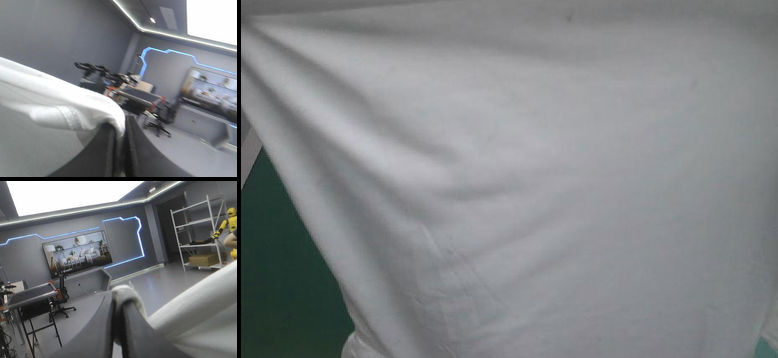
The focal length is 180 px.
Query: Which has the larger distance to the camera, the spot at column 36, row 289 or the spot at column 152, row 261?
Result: The spot at column 152, row 261.
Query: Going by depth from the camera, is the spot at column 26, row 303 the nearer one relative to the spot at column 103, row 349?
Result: Nope.
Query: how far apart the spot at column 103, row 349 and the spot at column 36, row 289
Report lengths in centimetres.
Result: ~322 cm.
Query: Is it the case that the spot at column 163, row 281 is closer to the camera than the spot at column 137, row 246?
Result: Yep.
